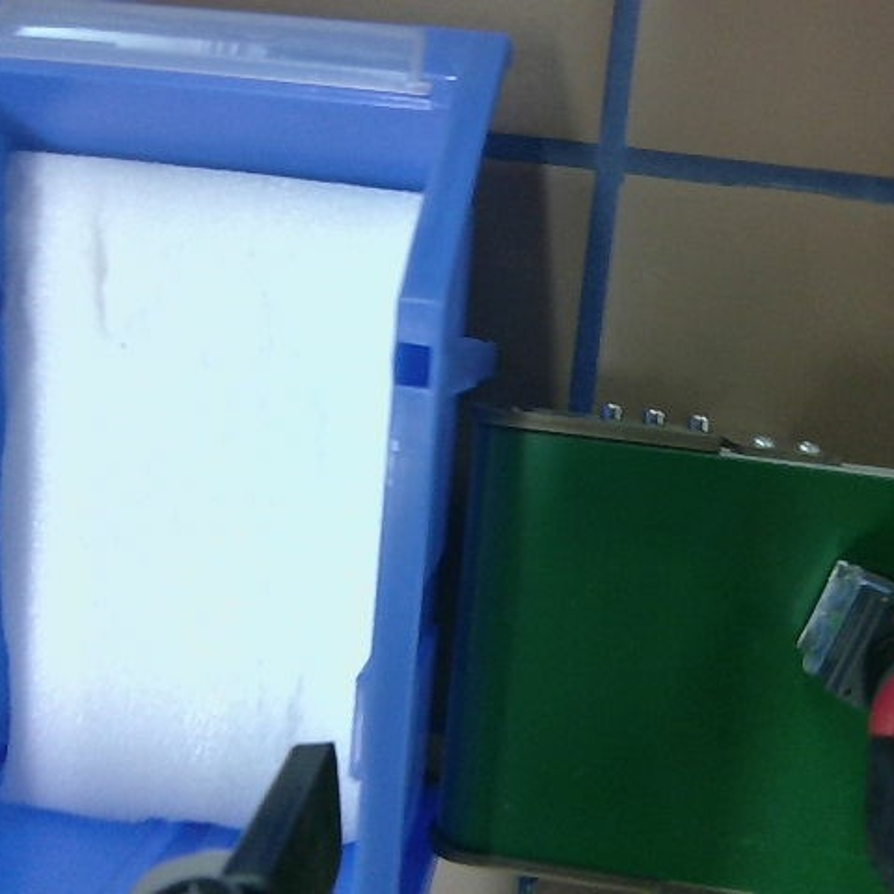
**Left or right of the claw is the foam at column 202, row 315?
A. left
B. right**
A

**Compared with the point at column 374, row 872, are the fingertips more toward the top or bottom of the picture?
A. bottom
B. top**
B

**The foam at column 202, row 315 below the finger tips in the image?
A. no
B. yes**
A

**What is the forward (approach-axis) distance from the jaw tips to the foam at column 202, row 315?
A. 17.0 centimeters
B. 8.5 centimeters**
A

